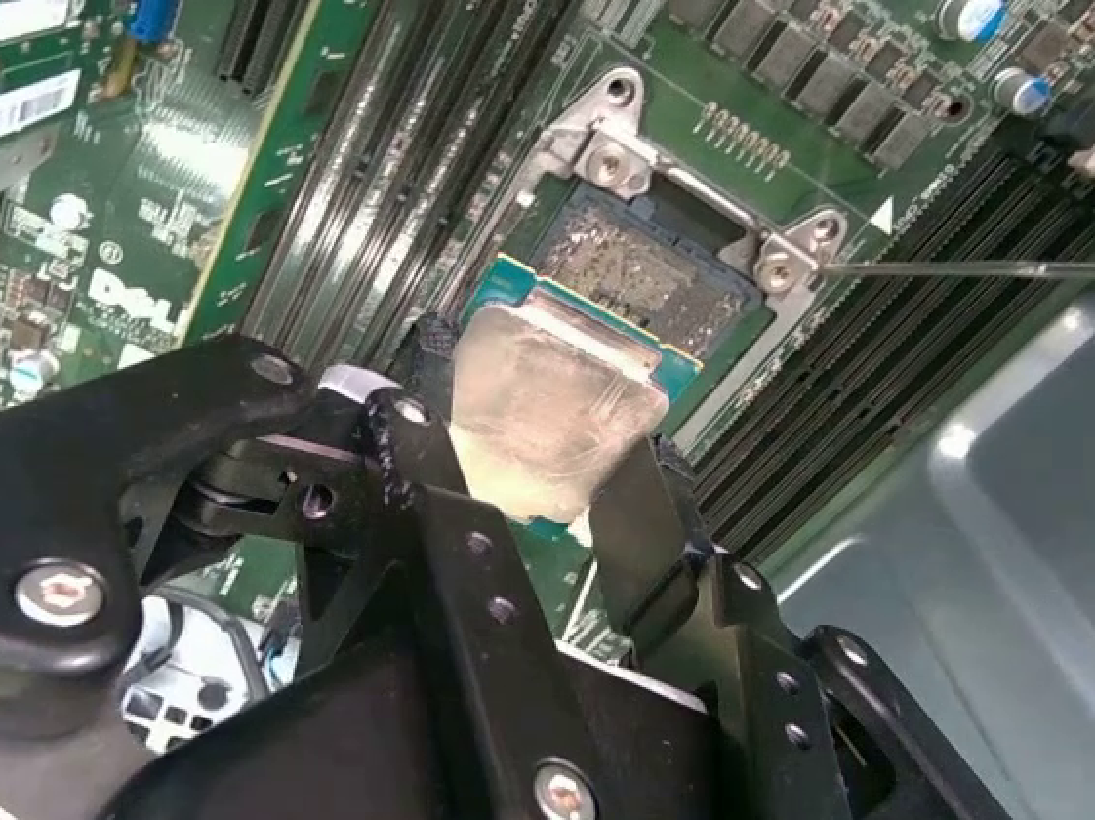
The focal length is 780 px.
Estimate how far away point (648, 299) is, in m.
0.18
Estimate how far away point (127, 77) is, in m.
0.15
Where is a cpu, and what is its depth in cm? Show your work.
Position in the image: (551, 403)
Edge pixels: (454, 352), (624, 451)
Span in pixels = sqrt((624 - 454)**2 + (451 - 352)**2) = 197 px
True span ~ 3.8 cm
Depth = focal length * true span / span in pixels = 780 * 3.8 / 197 = 15.0 cm
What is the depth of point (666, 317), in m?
0.18
